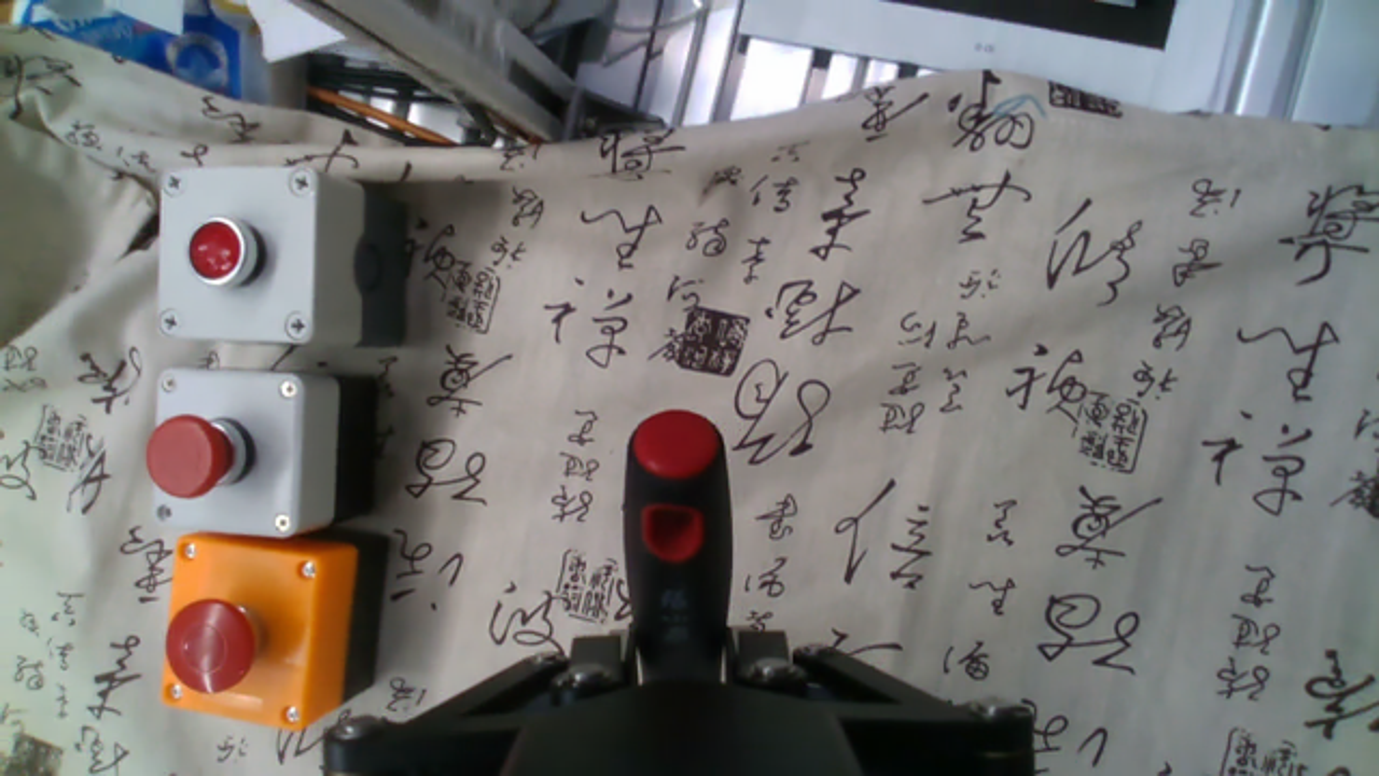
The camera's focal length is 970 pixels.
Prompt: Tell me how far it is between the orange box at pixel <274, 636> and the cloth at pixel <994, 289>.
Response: 0.36 m

